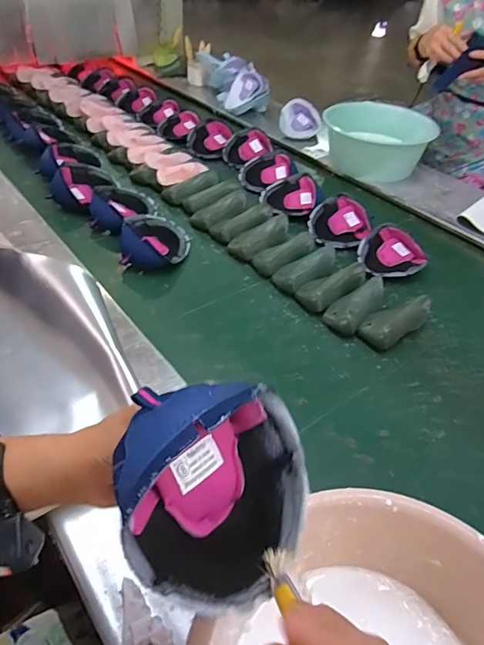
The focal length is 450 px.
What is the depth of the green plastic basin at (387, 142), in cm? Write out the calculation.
Opposite edges: (327, 133), (439, 133)
Physical size ≈ 33.4 cm
Size in pixels = 439 − 327 = 112 px
Depth = focal length × physical size ÷ size in pixels = 450 × 33.4 ÷ 112 = 134.2 cm
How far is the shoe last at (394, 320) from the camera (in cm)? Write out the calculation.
Opposite edges: (365, 342), (429, 298)
Physical size ≈ 14.1 cm
Size in pixels = √((429 − 365)² + (342 − 298)²) = 78 px
Depth = focal length × physical size ÷ size in pixels = 450 × 14.1 ÷ 78 = 81.3 cm
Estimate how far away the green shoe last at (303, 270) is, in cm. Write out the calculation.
Opposite edges: (274, 286), (335, 250)
Physical size ≈ 14.4 cm
Size in pixels = √((335 − 274)² + (286 − 250)²) = 71 px
Depth = focal length × physical size ÷ size in pixels = 450 × 14.4 ÷ 71 = 91.3 cm
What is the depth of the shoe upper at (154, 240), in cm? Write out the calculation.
Opposite edges: (119, 243), (190, 243)
Physical size ≈ 15.2 cm
Size in pixels = 190 − 119 = 71 px
Depth = focal length × physical size ÷ size in pixels = 450 × 15.2 ÷ 71 = 96.3 cm
